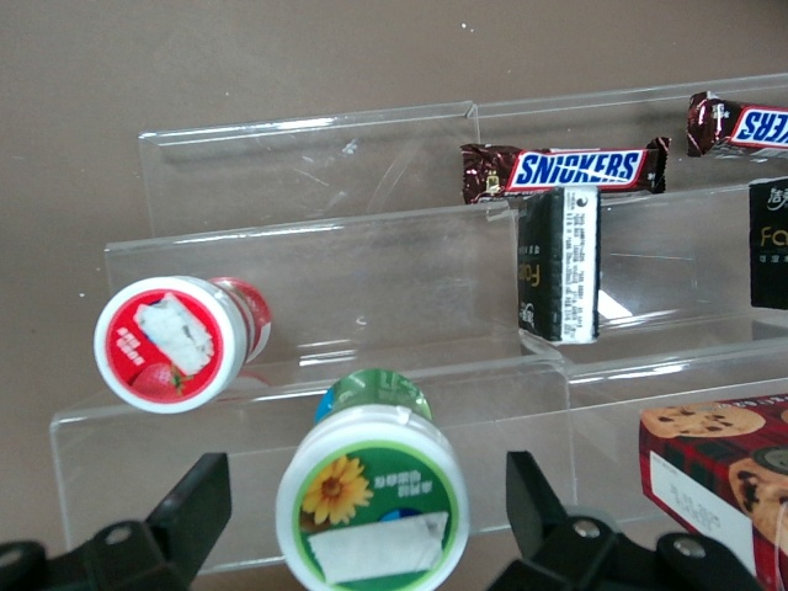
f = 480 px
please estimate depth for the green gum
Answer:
Around 5.0 inches.
